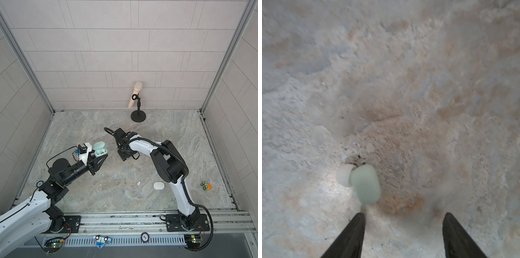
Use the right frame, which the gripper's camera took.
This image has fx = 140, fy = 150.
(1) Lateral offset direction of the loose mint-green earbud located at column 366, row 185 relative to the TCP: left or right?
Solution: left
